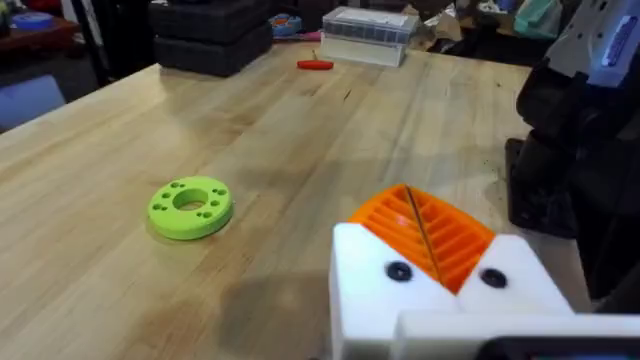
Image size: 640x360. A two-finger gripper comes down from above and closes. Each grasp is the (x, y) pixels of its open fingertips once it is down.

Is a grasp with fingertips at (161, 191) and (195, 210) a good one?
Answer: Yes

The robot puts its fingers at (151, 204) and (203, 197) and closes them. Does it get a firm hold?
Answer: No

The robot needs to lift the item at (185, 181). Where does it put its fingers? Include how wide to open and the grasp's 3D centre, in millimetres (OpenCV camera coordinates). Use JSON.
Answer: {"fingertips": [[180, 246], [235, 196]], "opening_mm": 90, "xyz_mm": [-117, 39, 399]}

